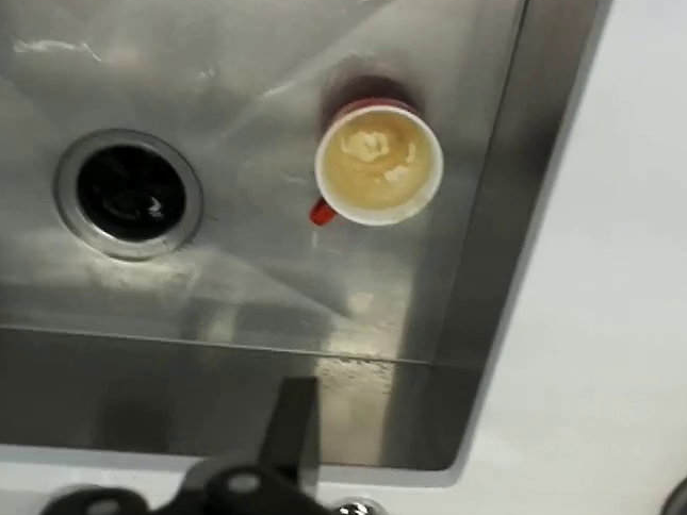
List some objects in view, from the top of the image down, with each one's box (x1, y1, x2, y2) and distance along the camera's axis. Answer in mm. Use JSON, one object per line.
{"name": "red mug", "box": [309, 98, 443, 227], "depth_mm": 598}
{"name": "black round object", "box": [76, 145, 187, 243], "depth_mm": 639}

